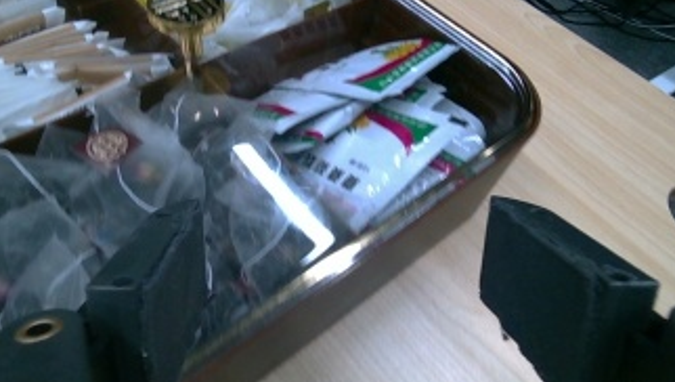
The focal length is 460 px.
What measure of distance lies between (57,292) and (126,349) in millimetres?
90

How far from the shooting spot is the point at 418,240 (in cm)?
19.5

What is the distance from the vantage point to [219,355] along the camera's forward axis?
0.133 m

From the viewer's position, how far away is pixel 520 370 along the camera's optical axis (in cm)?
20.2

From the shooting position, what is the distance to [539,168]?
275 mm

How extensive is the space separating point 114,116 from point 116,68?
0.113 ft

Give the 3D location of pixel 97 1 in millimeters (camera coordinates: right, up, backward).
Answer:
(-142, 112, -259)

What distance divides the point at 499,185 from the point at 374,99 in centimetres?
9.6

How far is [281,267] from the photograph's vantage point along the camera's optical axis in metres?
0.153

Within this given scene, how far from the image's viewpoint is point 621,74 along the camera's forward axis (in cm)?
34.4

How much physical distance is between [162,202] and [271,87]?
0.328 ft

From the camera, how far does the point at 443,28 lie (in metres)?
0.240

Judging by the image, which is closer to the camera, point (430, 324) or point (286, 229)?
point (286, 229)

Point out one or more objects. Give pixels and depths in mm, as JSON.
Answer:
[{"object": "brass knob", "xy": [187, 7], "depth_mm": 190}]

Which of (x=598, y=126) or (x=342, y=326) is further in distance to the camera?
(x=598, y=126)

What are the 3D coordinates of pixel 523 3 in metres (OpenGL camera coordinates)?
(0.151, 0.153, -0.382)

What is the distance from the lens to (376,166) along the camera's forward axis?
0.644ft

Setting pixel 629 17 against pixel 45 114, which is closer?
pixel 45 114
